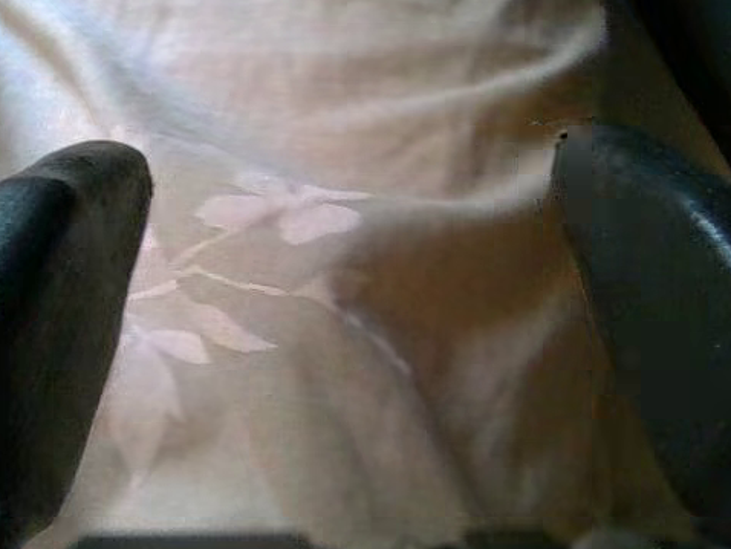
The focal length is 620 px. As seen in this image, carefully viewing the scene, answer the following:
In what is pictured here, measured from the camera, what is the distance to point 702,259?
0.217 feet

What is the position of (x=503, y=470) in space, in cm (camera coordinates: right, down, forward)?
(3.3, 4.6, 15.0)

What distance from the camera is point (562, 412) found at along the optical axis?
16.9 centimetres

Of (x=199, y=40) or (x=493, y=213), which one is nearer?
(x=493, y=213)

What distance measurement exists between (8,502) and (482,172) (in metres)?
0.158

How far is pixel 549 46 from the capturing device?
230mm

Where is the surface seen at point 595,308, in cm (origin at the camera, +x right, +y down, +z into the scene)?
(3.3, 0.5, 8.9)

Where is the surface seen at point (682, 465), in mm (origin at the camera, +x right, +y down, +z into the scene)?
(36, 21, 72)

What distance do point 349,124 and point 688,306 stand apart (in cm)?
14.9

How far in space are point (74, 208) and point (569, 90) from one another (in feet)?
0.646

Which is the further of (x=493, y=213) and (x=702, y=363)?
(x=493, y=213)

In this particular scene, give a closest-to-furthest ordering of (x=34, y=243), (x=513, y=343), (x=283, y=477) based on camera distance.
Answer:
(x=34, y=243) → (x=283, y=477) → (x=513, y=343)

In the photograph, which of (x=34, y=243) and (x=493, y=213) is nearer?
(x=34, y=243)

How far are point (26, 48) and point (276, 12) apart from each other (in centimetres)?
10.4

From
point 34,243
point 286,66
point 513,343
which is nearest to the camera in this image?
point 34,243

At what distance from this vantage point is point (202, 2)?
24.8 centimetres

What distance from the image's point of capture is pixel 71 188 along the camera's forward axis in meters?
0.070

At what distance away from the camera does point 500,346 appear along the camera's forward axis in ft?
0.540

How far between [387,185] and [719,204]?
12.2 cm

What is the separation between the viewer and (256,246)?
15.9cm

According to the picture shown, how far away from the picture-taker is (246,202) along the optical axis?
169mm

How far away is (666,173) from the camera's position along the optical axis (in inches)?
2.93

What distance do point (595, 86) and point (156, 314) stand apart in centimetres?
17.9
